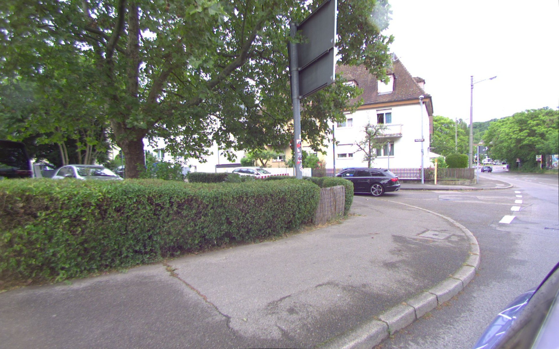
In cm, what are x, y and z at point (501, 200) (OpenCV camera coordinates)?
(1018, 127, 1304)

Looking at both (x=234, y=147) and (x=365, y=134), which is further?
(x=365, y=134)

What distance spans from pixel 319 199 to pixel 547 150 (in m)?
71.2

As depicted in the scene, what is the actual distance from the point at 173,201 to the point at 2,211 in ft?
5.68

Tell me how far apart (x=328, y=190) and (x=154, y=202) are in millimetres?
4403

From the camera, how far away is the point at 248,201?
4826 millimetres

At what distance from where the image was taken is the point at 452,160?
2911cm

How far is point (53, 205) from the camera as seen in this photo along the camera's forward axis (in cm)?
319

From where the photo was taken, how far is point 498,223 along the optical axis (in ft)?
25.8

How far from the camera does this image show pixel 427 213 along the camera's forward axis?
28.5 ft

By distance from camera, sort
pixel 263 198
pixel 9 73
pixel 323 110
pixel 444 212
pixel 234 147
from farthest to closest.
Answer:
pixel 234 147
pixel 444 212
pixel 323 110
pixel 9 73
pixel 263 198

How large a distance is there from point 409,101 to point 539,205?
15.2 meters

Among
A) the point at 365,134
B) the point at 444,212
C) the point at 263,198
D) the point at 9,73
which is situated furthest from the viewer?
the point at 365,134

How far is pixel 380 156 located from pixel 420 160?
3295 millimetres

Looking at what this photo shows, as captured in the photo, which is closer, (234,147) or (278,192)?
(278,192)

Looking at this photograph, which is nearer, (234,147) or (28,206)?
(28,206)

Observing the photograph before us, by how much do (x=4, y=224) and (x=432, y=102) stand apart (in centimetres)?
2905

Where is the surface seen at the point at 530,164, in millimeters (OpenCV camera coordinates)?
(56034, -1447, 63712)

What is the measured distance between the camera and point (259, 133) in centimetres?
1059

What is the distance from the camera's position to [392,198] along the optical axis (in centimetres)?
1377

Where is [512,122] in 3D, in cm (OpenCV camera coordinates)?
(4664, -931, 5694)

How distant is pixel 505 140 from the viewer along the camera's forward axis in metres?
70.1

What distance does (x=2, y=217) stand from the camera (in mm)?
3072
